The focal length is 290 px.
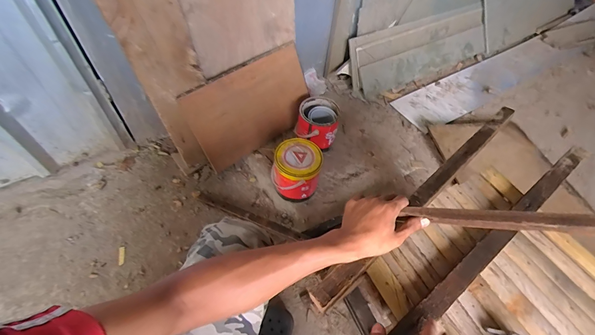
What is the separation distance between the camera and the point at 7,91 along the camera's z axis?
0.723 m

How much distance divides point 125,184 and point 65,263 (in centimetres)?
28.3

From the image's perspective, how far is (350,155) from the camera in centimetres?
111.3

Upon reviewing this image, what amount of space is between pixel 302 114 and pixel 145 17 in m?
0.526

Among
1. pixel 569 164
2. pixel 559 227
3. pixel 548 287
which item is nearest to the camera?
pixel 559 227

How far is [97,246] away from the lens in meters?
0.857

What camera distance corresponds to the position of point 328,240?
1.391 ft

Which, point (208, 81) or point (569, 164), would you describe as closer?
point (569, 164)

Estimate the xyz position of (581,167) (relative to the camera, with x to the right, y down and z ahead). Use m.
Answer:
(1.127, -0.001, 1.145)

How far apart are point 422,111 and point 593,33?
1.381 meters

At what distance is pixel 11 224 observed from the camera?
85.6 centimetres

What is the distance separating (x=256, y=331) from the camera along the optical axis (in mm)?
429

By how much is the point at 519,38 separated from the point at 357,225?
1.937m

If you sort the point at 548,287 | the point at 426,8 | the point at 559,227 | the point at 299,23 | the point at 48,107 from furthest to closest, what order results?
the point at 426,8 > the point at 299,23 > the point at 48,107 > the point at 548,287 > the point at 559,227

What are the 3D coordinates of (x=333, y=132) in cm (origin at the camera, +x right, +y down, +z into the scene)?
(12.8, -12.7, 103.1)

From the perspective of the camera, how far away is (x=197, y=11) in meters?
0.792

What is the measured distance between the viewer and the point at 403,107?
130.4cm

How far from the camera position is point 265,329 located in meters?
0.709

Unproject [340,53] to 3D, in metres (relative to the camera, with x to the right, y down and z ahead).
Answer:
(0.190, -0.507, 1.282)

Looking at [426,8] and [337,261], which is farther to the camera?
[426,8]

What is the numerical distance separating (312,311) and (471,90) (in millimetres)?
1255

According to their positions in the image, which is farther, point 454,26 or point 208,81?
point 454,26

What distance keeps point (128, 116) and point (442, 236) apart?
976mm
